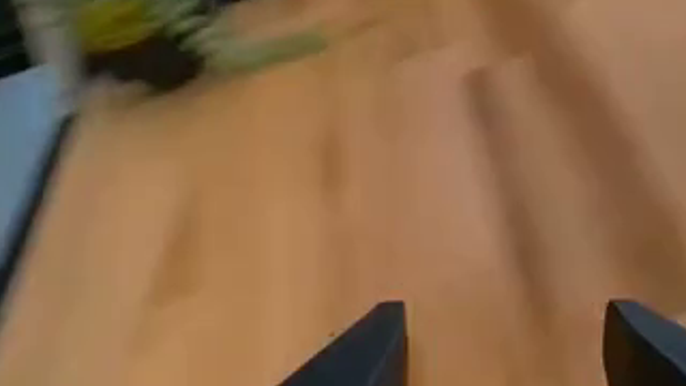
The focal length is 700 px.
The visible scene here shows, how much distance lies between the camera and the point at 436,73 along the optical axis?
49.0 centimetres

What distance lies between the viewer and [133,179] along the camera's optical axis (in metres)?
0.526

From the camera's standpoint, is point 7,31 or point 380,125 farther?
point 7,31

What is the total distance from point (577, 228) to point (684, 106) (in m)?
0.109

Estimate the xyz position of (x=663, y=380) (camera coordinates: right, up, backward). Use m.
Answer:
(0.038, -0.022, -0.077)

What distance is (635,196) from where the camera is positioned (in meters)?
0.350

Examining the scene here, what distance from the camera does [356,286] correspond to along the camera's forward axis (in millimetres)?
378

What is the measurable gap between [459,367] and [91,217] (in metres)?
0.304

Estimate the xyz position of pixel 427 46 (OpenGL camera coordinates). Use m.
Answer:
(0.065, 0.110, -0.519)

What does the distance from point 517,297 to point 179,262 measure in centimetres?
21.4

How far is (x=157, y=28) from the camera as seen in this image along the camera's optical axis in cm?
55.1

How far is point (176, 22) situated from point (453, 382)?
1.199ft

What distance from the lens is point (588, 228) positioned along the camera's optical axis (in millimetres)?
347

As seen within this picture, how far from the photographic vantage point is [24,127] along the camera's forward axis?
2.078 feet

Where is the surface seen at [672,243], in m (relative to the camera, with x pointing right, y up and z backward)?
(0.162, -0.025, -0.322)

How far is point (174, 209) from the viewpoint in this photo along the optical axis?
48.4 centimetres

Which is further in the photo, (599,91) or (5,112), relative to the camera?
(5,112)

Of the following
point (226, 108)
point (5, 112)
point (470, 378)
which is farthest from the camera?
point (5, 112)

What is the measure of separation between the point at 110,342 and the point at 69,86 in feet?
0.973

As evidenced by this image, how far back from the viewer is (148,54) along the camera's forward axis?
0.561m

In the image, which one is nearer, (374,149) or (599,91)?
(599,91)

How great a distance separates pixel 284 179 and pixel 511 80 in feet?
0.538

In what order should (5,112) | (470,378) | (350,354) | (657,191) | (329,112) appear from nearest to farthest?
(350,354) < (470,378) < (657,191) < (329,112) < (5,112)
